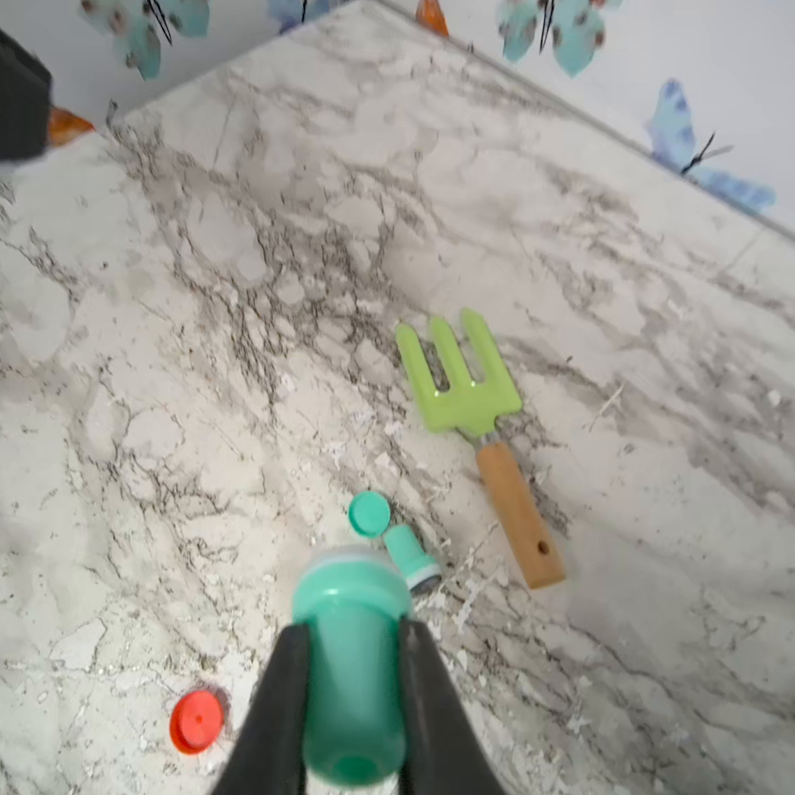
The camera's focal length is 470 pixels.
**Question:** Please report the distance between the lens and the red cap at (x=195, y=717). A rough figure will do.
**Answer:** Approximately 10 inches

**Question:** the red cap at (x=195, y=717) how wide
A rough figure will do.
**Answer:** Approximately 1 inch

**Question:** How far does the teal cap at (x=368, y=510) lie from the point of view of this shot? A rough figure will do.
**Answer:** Approximately 12 inches

